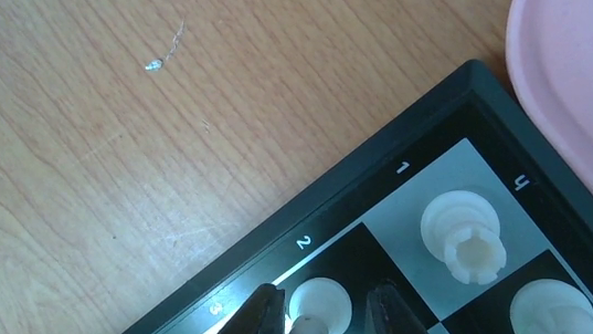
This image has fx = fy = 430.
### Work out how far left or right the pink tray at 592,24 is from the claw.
6.7 centimeters to the right

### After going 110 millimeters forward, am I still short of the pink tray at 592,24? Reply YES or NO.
NO

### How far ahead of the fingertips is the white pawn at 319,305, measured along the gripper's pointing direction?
0.8 centimeters

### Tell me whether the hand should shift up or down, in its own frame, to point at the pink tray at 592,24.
up

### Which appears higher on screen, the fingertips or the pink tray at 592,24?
the pink tray at 592,24

